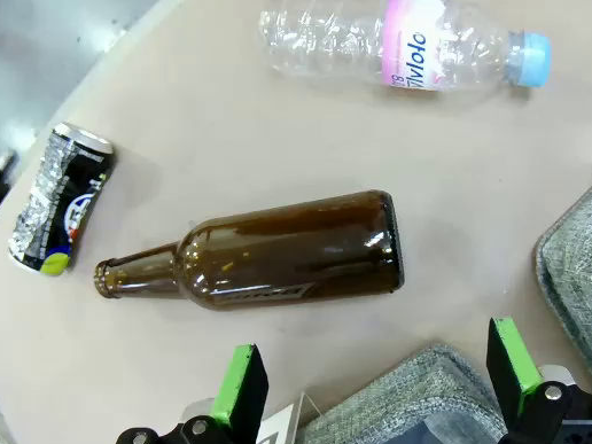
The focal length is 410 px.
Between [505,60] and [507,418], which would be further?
[505,60]

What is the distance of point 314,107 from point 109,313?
208 mm

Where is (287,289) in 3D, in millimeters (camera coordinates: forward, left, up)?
(200, 4, -33)

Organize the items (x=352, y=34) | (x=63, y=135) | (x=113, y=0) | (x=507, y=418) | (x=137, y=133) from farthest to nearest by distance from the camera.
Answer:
(x=113, y=0) → (x=137, y=133) → (x=63, y=135) → (x=352, y=34) → (x=507, y=418)

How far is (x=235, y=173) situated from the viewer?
0.27 metres

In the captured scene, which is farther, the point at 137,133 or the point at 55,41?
the point at 55,41

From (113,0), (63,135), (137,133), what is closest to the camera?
(63,135)

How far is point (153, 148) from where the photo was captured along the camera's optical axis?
0.29 m

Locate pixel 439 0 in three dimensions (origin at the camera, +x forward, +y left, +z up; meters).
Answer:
(0.185, -0.073, 0.115)

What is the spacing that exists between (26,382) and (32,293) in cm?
8.5

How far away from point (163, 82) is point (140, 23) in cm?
143.1

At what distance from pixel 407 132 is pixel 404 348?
0.13 metres

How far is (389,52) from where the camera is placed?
7.67 inches

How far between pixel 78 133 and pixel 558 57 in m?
0.33

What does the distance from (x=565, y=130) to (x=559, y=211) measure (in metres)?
0.05

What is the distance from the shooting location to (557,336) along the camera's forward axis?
0.650ft

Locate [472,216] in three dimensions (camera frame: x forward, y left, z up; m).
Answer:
(0.221, -0.100, 0.004)

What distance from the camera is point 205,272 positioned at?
209 mm

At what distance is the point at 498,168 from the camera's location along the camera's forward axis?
220 mm

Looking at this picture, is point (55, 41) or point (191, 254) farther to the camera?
point (55, 41)

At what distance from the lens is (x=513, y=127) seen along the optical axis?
0.22 meters

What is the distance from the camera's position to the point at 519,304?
20.8 centimetres

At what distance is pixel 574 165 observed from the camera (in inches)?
8.14
